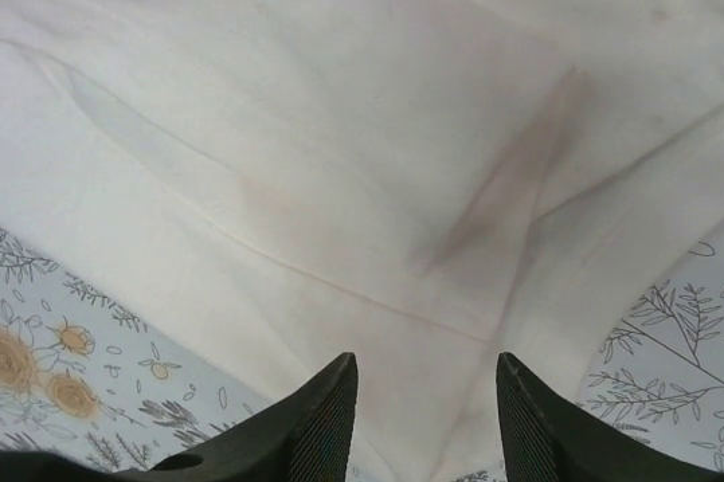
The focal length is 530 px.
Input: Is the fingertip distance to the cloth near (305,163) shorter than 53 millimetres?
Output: no
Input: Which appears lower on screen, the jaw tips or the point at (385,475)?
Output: the point at (385,475)
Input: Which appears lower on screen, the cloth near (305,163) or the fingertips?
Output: the fingertips
